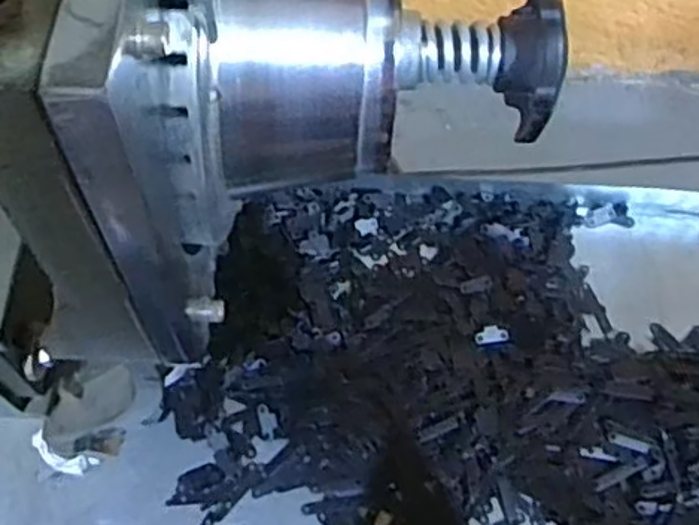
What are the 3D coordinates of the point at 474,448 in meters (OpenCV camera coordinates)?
(0.102, 0.148, 0.709)

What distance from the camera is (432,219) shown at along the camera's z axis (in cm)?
79.6

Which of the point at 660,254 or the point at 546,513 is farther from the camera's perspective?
the point at 660,254

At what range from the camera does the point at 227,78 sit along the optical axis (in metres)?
0.267

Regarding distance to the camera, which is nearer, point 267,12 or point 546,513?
point 267,12

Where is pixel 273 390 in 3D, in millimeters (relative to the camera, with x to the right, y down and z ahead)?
(-64, 105, 720)

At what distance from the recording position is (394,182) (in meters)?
0.803

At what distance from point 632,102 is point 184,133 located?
1.758m

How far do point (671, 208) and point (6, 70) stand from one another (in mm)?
724

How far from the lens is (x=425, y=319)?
0.749 metres

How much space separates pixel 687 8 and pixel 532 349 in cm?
121.5

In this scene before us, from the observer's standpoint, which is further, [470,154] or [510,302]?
[470,154]

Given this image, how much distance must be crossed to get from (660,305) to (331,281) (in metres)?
0.297

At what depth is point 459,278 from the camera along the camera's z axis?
76.5cm

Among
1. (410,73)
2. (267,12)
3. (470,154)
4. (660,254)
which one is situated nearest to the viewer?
(267,12)

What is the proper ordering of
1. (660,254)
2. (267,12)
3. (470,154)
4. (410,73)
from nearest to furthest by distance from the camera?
(267,12) < (410,73) < (660,254) < (470,154)

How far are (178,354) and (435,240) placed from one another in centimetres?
45.9

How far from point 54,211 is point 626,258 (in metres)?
0.650

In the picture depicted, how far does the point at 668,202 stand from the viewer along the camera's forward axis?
0.801 m

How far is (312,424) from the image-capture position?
2.335 feet

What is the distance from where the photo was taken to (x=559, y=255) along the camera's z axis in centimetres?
77.8

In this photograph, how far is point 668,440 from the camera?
71.2 cm

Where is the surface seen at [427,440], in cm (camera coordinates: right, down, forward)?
(6.3, 14.3, 71.1)
